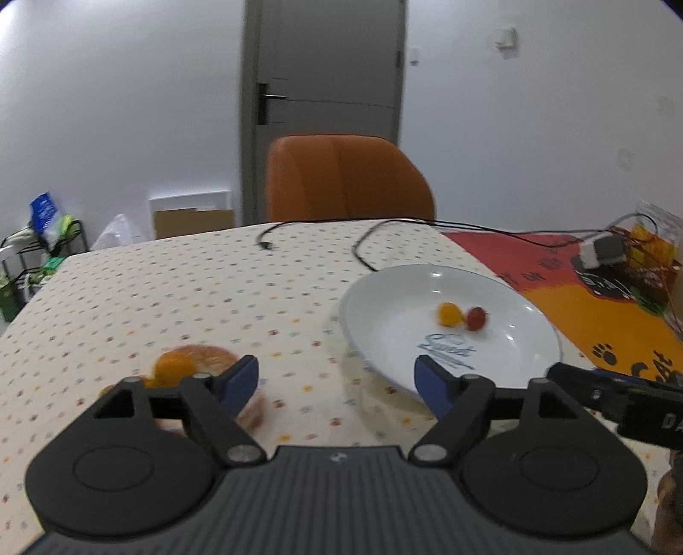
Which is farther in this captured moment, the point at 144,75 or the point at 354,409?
the point at 144,75

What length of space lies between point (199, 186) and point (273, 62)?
0.777 m

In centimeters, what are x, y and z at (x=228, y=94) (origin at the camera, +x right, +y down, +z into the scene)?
(-56.9, -98.5, 135.3)

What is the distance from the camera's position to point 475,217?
47.23 inches

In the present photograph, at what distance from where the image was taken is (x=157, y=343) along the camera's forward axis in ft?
0.895

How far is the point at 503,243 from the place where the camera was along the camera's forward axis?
56.1cm

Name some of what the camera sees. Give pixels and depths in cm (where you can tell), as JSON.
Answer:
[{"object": "cluttered rack", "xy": [38, 252]}, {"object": "grey door", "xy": [324, 64], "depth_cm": 139.7}, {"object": "dotted tablecloth", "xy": [170, 299], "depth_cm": 34.1}]

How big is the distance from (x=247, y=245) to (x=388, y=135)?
1.519 metres

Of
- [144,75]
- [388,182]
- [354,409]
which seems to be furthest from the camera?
[144,75]

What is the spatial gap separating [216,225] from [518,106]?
152.4cm

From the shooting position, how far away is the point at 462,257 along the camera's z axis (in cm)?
47.9

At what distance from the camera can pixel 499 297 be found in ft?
1.059

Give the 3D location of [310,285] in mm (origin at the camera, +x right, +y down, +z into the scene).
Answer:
(-33, 0, 383)

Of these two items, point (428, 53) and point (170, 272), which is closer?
point (170, 272)

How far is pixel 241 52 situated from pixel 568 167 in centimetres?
154.7

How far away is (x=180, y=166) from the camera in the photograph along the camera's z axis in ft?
4.791

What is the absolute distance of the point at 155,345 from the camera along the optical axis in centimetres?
27.0

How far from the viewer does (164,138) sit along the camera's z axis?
4.461 ft
